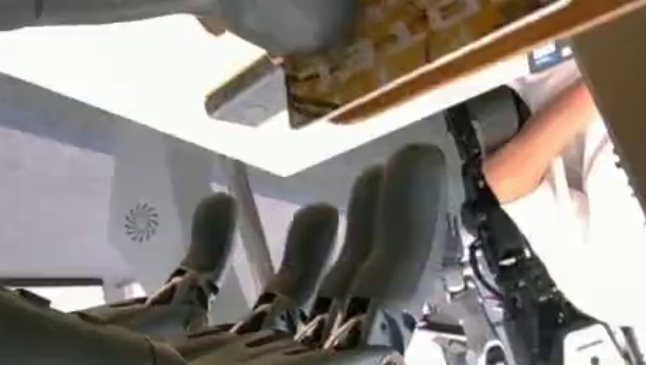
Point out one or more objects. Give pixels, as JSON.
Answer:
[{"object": "gold patterned card", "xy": [429, 10]}]

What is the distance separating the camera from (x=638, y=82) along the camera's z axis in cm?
23.0

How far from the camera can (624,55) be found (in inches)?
9.32

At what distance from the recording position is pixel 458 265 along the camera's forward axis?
2.026 m

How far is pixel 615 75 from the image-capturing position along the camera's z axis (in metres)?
0.235

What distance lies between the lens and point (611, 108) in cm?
23.2

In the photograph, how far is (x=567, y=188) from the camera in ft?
3.323

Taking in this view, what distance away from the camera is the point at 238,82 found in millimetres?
451

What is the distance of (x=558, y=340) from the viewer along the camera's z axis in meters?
1.871
